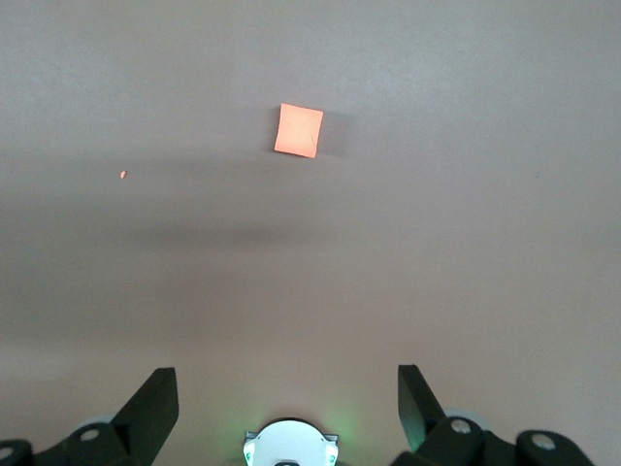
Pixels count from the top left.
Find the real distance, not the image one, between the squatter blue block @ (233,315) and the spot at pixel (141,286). This image doesn't seem to have a squatter blue block in it.
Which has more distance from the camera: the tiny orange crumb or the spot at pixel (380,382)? The spot at pixel (380,382)
